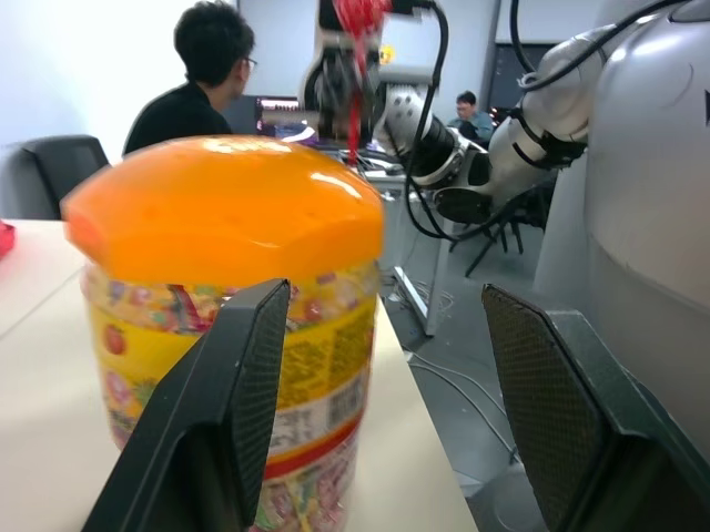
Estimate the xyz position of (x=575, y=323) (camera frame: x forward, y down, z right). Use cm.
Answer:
(7.4, 0.9, 3.7)

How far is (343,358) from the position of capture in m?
0.188

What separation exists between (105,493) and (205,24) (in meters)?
1.197

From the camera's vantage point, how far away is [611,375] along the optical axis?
0.064 meters

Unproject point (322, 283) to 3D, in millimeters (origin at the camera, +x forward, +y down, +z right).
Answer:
(167, 6, -12)

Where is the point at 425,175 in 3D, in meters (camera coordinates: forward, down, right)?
(0.446, -0.094, 0.072)

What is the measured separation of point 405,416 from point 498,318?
269 mm

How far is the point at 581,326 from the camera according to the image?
0.241 feet

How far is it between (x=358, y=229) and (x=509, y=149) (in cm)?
29.4

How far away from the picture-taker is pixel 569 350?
6.8cm

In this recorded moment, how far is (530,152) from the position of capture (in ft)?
1.290

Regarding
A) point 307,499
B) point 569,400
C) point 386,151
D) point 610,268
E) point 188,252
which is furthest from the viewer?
point 386,151

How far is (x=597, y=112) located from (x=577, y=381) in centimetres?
29.6

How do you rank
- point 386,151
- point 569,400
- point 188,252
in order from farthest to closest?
point 386,151, point 188,252, point 569,400

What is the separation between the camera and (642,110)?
257mm

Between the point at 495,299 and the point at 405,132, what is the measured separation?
325mm

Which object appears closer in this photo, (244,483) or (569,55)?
(244,483)

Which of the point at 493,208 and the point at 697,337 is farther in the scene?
the point at 493,208

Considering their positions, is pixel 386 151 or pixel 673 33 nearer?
pixel 673 33

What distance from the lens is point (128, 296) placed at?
0.538ft

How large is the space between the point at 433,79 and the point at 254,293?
1.082 feet

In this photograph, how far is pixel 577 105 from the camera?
1.112 feet

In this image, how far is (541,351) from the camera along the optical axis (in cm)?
7.4
